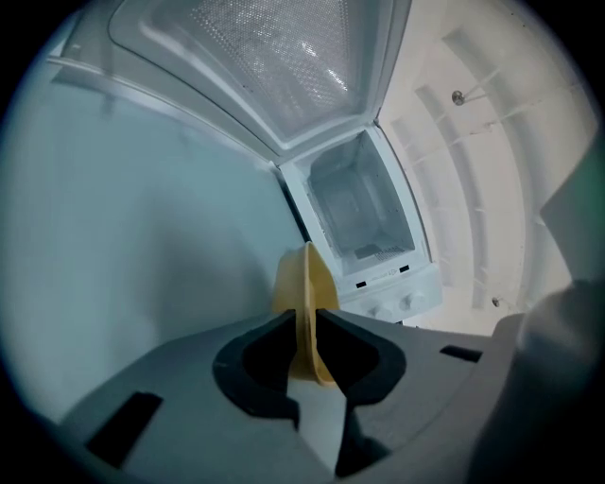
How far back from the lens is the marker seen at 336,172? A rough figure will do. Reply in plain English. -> There isn't a marker in this view.
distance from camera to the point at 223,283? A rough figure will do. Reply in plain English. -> The camera sees the point at 223,283 at a depth of 0.10 m.
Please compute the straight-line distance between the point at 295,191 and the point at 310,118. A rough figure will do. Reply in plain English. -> Taking depth into account, the point at 295,191 and the point at 310,118 are 0.14 m apart.
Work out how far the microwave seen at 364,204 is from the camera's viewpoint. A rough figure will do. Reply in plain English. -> The microwave seen at 364,204 sits 0.49 m from the camera.
